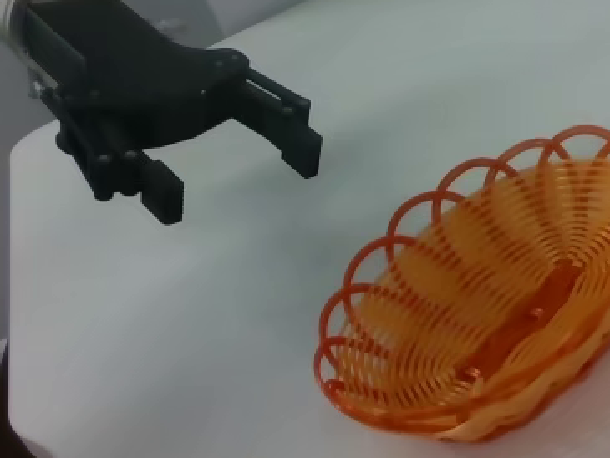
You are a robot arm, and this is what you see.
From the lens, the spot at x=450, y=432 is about 35.6 cm away.
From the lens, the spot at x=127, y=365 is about 52.9 cm away.
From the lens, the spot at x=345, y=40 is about 77.2 cm away.
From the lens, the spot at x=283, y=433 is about 43.6 cm away.
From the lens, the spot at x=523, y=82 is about 60.1 cm away.
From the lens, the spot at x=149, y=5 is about 109.7 cm away.
